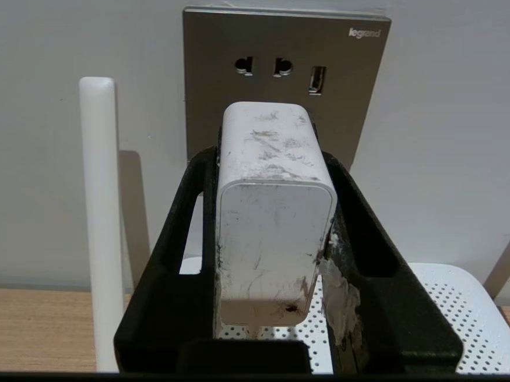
**Question:** If the grey wall socket at x=266, y=55 were pushed to the small white boxy adapter at x=275, y=202, would it move closer to the viewer or farther from the viewer?
**Answer:** Closer.

**Question:** The small white boxy adapter at x=275, y=202 is the goal: which vertical direction on screen gets the grey wall socket at x=266, y=55 there?
**Answer:** Down.

**Question:** Is the small white boxy adapter at x=275, y=202 less than 6.4 cm wide from edge to edge?
**Answer:** Yes.

